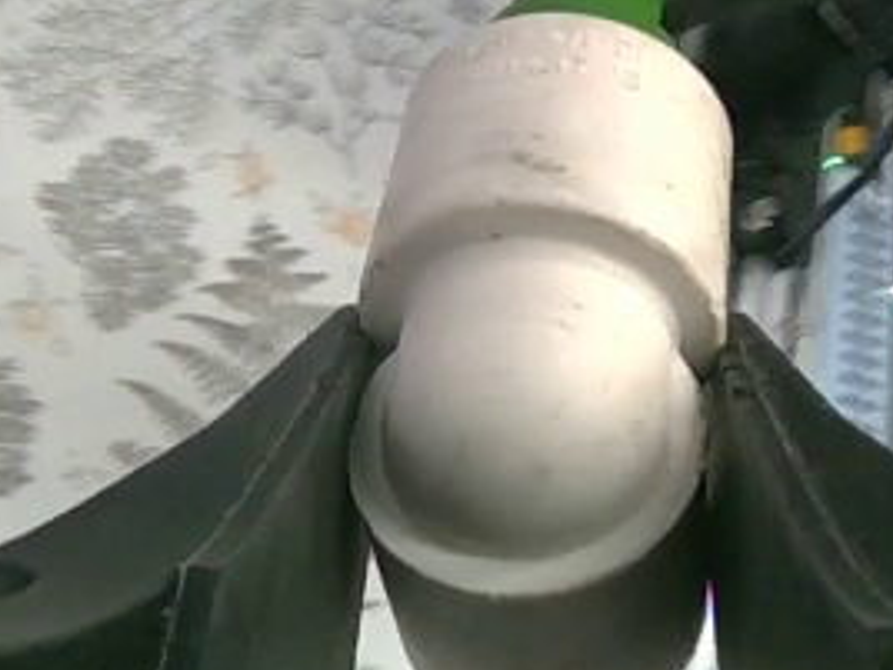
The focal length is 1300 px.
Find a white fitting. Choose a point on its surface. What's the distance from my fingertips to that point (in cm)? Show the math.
Where the fingertips would meet: at (534, 333), depth ≈ 14.9 cm
White fitting: at (541, 295), depth ≈ 11.4 cm
Forward = object depth - fingertip depth = 11.4 - 14.9 = -3.5 cm
Right of the fingertips ≈ 0.1 cm
Down from the fingertips ≈ -0.8 cm
Total distance = sqrt(forward^2 + right^2 + down^2) = sqrt((-3.5)^2 + 0.1^2 + (-0.8)^2) = 3.6 cm
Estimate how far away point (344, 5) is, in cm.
54.5
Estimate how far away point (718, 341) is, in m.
0.125
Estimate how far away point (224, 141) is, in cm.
48.6
